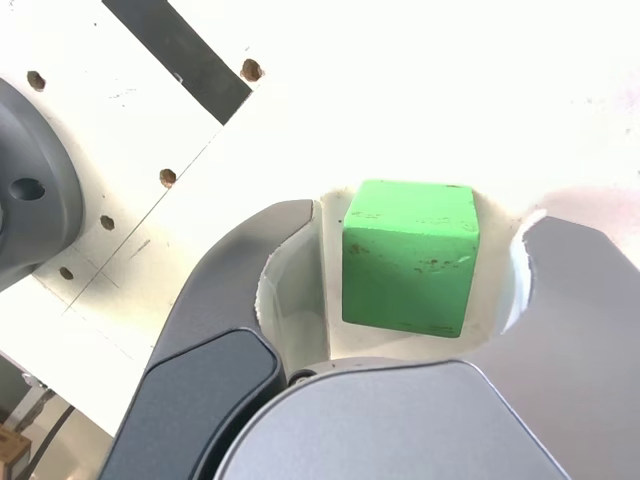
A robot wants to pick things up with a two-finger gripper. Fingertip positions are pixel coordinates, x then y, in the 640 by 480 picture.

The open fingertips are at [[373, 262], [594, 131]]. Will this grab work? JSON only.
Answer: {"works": false, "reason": "finger_hits_object"}

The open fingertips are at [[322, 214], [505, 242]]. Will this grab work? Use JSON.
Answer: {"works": true}

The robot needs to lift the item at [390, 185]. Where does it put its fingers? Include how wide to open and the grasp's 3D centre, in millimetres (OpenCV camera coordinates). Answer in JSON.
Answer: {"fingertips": [[329, 231], [496, 247]], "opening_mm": 62, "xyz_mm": [35, -1, 149]}

